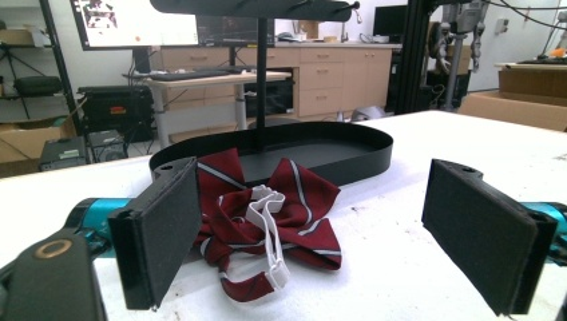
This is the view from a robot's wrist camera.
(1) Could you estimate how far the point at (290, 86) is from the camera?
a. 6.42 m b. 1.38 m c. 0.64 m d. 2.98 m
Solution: d. 2.98 m
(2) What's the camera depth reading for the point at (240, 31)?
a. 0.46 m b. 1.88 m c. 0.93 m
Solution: b. 1.88 m
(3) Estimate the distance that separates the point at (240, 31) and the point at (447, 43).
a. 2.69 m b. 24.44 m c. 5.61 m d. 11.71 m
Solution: a. 2.69 m
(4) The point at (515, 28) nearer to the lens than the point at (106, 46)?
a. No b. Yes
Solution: a. No
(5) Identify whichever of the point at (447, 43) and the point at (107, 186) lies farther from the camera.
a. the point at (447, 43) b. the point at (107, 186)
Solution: a. the point at (447, 43)
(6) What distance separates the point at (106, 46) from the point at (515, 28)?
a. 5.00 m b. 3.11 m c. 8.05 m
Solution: a. 5.00 m
